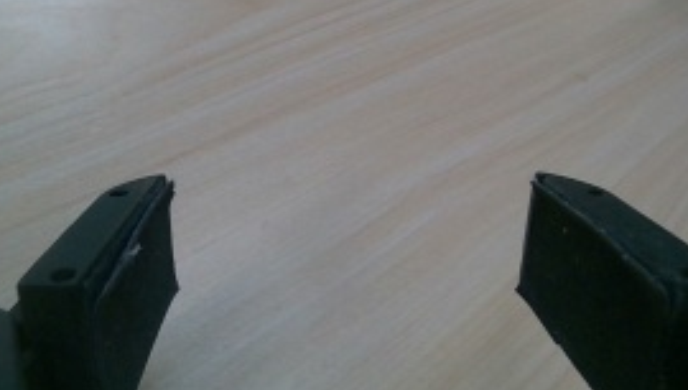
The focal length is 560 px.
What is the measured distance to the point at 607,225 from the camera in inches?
3.28

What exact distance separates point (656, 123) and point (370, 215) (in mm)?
161

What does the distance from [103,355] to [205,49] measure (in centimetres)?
13.8

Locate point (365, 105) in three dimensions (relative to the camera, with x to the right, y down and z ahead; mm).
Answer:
(7, -32, 198)

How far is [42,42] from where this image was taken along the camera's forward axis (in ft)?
0.534

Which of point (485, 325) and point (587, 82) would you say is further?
point (587, 82)

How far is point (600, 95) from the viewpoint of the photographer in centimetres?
25.4

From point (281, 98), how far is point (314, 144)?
21 millimetres

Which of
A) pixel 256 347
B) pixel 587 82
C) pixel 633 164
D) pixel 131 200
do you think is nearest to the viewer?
pixel 131 200

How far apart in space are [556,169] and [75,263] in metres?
0.186

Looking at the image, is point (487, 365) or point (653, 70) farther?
point (653, 70)

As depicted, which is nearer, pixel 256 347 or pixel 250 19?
pixel 256 347

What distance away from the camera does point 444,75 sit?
0.735 ft

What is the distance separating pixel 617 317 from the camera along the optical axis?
0.078 m

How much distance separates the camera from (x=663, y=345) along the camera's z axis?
0.232ft

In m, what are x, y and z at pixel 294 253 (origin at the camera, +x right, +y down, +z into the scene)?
(-0.014, 0.016, 0.154)

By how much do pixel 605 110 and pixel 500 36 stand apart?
55 mm

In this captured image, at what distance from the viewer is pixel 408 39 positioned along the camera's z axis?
0.229 m

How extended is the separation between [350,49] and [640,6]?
20.6cm

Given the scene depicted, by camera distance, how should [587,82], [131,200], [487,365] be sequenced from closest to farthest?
[131,200], [487,365], [587,82]

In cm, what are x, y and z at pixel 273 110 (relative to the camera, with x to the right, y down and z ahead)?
(-2.3, -2.8, 18.1)

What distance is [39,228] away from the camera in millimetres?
132

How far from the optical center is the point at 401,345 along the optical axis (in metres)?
0.150
